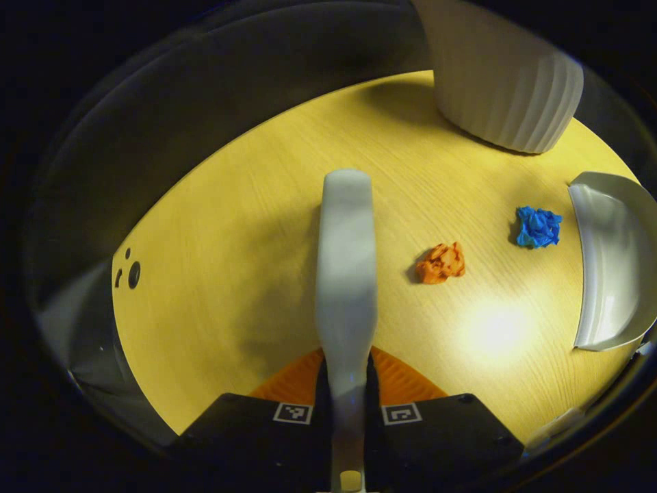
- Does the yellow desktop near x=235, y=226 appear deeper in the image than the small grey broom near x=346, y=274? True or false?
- True.
